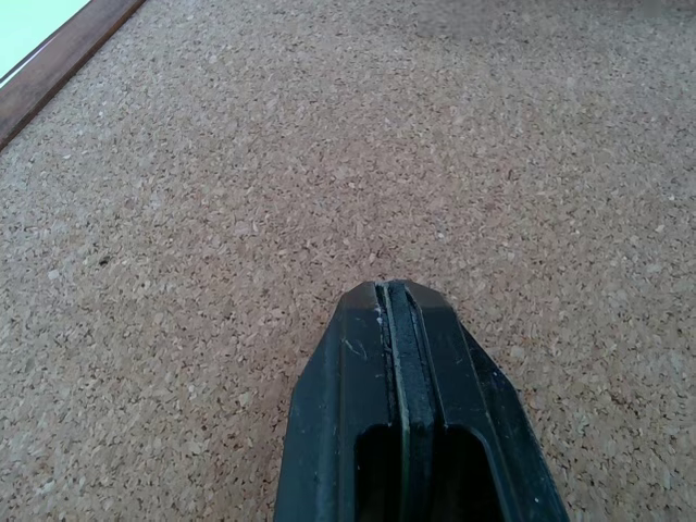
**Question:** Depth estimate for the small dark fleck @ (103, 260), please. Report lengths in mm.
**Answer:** Around 115 millimeters

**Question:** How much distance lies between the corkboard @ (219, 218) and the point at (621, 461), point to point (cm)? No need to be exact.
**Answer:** Around 11 centimeters

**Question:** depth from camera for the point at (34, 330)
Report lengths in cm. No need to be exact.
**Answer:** Around 11 centimeters

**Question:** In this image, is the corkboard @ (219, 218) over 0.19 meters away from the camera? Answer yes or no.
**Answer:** No

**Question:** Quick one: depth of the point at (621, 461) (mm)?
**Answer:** Around 89 millimeters

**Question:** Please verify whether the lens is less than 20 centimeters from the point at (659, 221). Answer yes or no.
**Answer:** Yes

